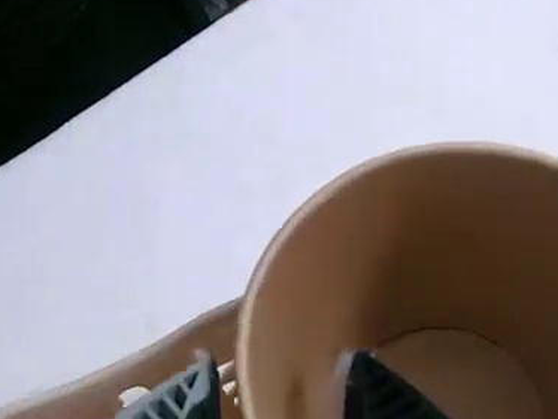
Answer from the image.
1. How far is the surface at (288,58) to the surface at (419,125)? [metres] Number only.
0.087
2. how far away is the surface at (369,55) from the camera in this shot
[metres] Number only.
0.385
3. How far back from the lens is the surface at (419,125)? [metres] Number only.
0.358
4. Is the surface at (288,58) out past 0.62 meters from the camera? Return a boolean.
False
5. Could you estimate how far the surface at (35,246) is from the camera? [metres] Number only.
0.356
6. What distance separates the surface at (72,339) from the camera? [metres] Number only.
0.327
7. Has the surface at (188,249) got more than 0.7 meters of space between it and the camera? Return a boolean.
False
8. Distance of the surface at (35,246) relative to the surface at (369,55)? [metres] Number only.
0.211
